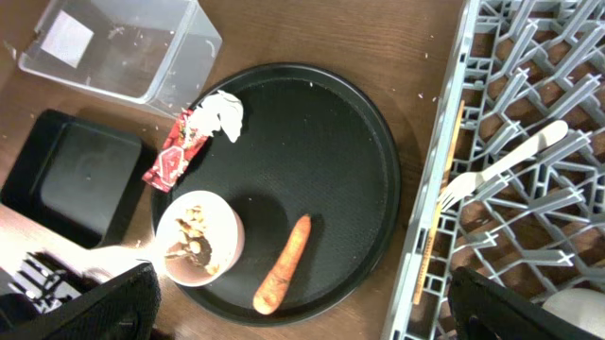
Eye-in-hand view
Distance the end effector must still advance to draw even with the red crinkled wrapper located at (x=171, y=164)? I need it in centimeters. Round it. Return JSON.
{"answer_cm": 35}
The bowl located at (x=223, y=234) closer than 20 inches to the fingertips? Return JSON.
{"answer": true}
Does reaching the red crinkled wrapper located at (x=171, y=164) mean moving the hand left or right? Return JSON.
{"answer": "left"}
